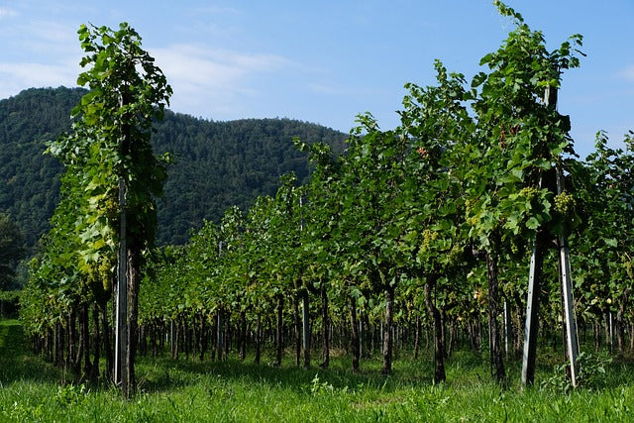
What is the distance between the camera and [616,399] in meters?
5.76

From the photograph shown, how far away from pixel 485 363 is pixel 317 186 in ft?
28.7

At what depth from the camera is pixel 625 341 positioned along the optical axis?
43562mm

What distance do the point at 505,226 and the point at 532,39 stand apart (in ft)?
7.64

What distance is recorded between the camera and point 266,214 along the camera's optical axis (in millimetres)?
25172

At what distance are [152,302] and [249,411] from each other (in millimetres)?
29074

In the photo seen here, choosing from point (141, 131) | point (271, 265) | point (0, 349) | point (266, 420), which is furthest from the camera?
point (0, 349)

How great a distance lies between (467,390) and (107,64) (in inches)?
295

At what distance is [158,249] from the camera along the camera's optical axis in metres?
11.9

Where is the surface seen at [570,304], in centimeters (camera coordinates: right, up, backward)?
(295, -108, -711)

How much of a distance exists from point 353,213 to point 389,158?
64.5 inches

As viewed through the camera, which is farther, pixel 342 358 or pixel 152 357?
pixel 152 357

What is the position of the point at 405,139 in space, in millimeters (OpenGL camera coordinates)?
(1980, 1615, -13641)

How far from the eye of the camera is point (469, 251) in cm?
1109

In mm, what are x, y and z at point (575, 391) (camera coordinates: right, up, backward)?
(2919, -2039, -6910)

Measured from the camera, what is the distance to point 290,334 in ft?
153

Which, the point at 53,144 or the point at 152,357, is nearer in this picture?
the point at 53,144

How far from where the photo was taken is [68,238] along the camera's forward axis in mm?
14938

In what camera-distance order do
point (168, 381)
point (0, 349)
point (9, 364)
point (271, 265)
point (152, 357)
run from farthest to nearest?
point (0, 349) → point (152, 357) → point (9, 364) → point (271, 265) → point (168, 381)

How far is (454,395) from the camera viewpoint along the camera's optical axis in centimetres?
767

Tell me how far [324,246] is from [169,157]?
485cm

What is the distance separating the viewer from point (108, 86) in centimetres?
1002

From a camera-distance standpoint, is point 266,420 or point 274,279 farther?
point 274,279
